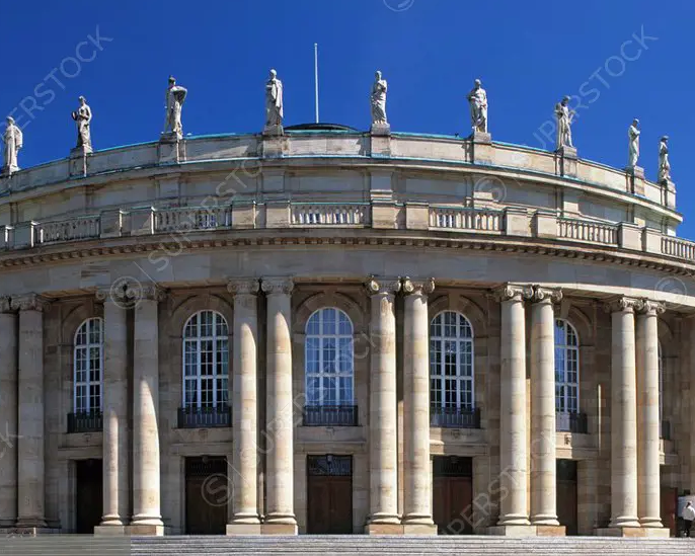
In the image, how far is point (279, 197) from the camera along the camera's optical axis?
5344cm

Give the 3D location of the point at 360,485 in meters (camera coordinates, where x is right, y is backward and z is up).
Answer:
(0.48, -49.56, -7.85)

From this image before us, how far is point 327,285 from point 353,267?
176cm

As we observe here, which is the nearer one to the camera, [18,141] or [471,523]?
[471,523]

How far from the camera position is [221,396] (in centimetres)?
5077

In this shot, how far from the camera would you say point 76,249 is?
49969 mm

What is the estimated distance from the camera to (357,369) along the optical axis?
50236 millimetres

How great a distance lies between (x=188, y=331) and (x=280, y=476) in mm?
7461

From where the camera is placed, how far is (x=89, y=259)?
50.4 m

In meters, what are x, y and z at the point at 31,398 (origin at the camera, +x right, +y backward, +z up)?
(-12.38, -51.05, -4.73)

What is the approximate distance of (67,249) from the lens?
1972 inches

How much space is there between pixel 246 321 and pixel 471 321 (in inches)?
365

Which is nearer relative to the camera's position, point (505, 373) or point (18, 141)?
point (505, 373)

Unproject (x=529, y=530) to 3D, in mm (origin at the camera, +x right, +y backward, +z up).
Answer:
(6772, -49067, -9400)

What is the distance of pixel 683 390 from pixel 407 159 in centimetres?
1566

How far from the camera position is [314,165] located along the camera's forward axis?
5360 centimetres

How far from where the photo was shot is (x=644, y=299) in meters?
53.0

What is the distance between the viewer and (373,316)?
161 ft

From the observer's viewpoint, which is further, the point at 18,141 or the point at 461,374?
the point at 18,141

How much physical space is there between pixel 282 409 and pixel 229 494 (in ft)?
15.5

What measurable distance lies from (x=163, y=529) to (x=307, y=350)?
8702 mm
